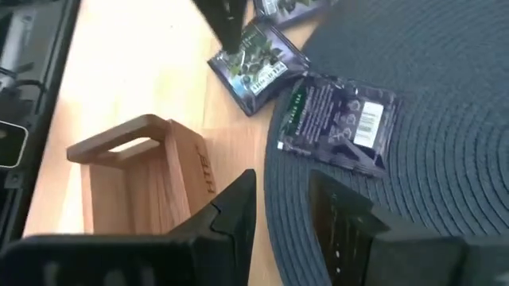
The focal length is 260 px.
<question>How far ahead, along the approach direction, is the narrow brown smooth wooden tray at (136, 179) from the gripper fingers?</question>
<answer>9.4 centimetres</answer>
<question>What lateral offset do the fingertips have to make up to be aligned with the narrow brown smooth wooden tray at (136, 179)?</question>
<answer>left: 10.9 centimetres</answer>
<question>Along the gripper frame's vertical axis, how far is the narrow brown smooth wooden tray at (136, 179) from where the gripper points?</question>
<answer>down: 4.7 centimetres</answer>
